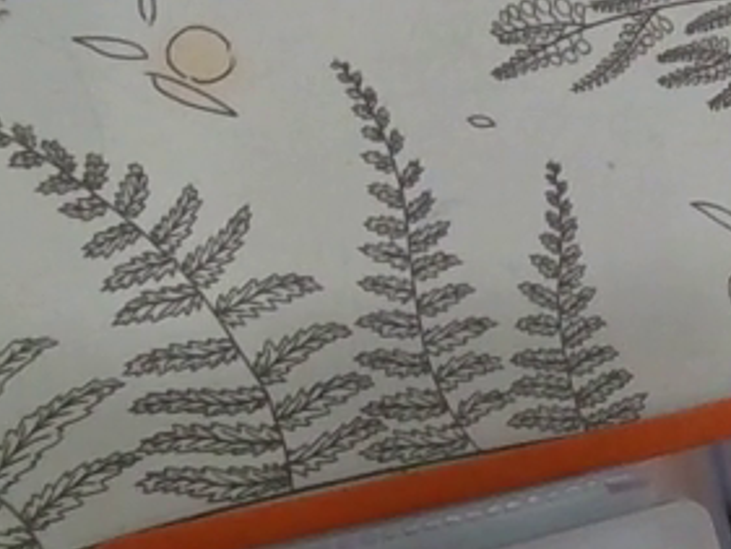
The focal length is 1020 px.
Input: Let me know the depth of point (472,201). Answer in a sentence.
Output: From the lens, point (472,201) is about 121 mm away.
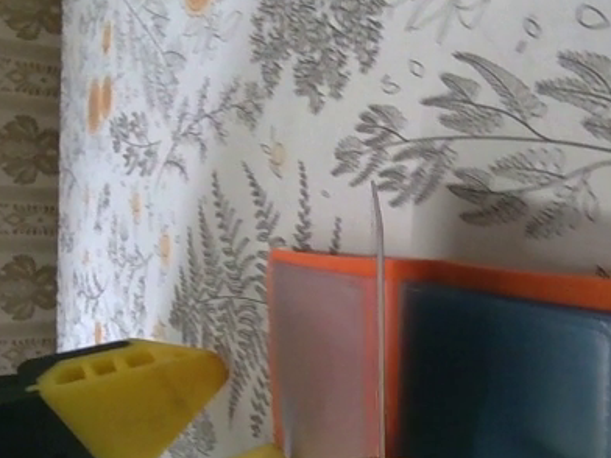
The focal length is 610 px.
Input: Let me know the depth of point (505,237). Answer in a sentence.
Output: From the lens, point (505,237) is about 118 mm away.
